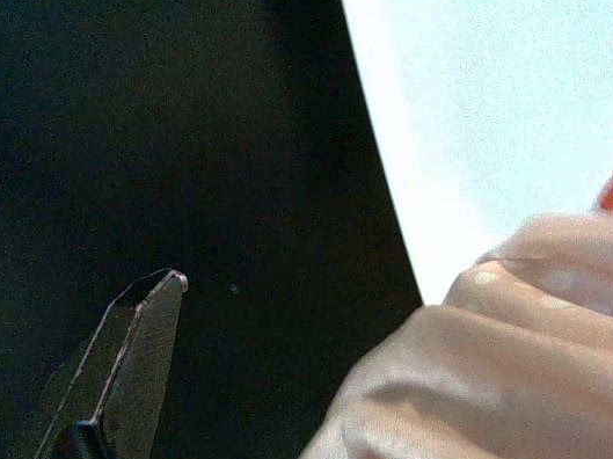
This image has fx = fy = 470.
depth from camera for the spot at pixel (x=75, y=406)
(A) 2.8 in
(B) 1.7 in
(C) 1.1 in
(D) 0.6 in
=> A
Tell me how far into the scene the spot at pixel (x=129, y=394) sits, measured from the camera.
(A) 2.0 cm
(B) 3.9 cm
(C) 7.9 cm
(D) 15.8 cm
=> C
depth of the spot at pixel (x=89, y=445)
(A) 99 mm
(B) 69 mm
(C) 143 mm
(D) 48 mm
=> B
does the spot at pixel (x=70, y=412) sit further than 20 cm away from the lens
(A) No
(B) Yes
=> A
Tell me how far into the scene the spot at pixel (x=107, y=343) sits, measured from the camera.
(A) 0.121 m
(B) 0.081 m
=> B
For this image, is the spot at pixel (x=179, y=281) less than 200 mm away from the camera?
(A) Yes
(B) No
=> A
